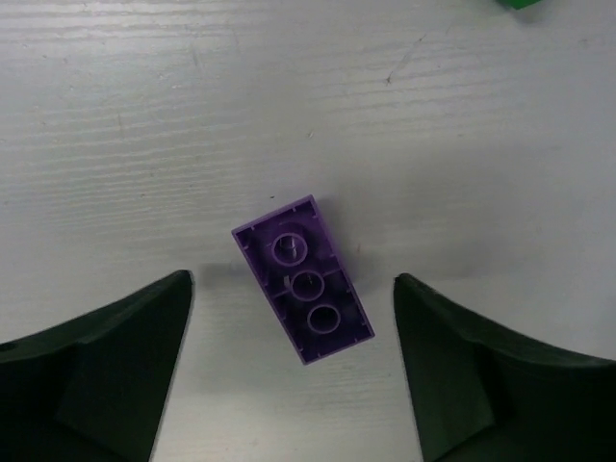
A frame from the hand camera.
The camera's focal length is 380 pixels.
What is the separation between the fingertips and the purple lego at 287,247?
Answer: Estimated at 0.6in.
